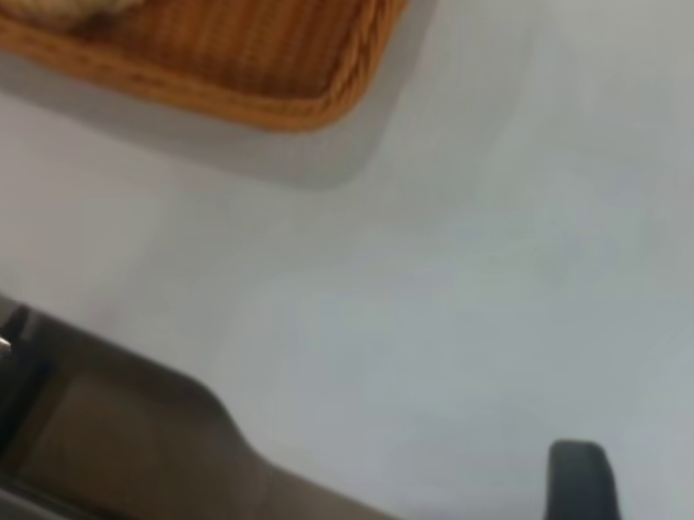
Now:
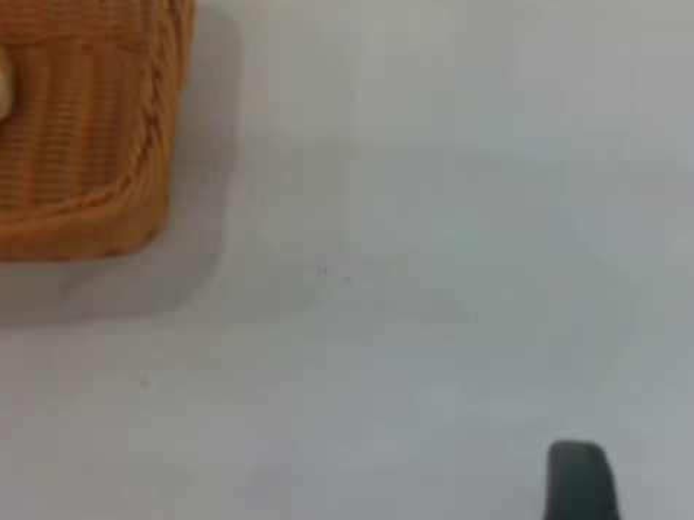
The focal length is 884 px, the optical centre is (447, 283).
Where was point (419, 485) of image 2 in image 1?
[477, 421]
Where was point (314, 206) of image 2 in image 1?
[470, 140]
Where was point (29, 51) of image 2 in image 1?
out of view
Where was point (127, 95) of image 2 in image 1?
out of view
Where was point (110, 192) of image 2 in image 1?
[310, 106]
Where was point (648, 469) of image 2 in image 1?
[670, 478]
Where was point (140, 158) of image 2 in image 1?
[345, 82]
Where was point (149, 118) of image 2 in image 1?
[362, 45]
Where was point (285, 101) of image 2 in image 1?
[477, 27]
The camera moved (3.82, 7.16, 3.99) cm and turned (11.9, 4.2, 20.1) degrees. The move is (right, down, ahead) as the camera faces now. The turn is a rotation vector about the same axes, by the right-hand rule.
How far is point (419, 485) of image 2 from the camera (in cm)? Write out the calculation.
In image 1: (477, 421)
Lens distortion: small
Without the rotation = (477, 421) rotated by (-11.9, -4.2, -20.1) degrees = (494, 605)
Shift in y = 605 − 485 = 120 px
Pixels from centre = 605 − 283 = 322 px
Depth = (focal length × move down − pixels from centre × move ahead) / shift = (884 × 7.16 − 322 × 3.99) / 120 = (6329.44 − 1284.78) / 120 = 5044.66 / 120 = 42.0 cm
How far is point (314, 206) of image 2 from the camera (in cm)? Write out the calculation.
In image 1: (470, 140)
Lens distortion: small
Without the rotation = (470, 140) rotated by (-11.9, -4.2, -20.1) degrees = (388, 333)
Shift in y = 333 − 206 = 127 px
Pixels from centre = 333 − 283 = 50 px
Depth = (focal length × move down − pixels from centre × move ahead) / shift = (884 × 7.16 − 50 × 3.99) / 127 = (6329.44 − 199.5) / 127 = 6129.94 / 127 = 48.3 cm
